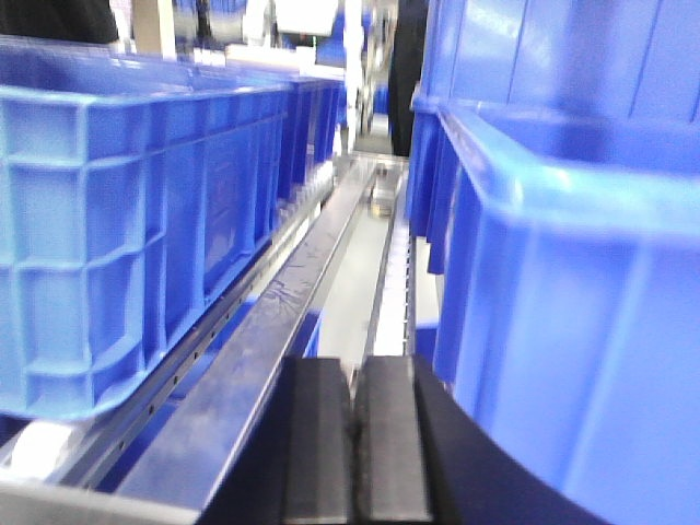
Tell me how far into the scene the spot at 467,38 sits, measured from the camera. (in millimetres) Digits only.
588
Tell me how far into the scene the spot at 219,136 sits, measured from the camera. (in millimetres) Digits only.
392
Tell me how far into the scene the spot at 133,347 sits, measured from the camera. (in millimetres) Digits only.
296
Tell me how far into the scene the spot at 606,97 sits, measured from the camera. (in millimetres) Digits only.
572
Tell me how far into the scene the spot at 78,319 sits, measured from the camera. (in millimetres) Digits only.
260
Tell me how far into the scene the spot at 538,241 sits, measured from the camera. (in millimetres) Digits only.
163
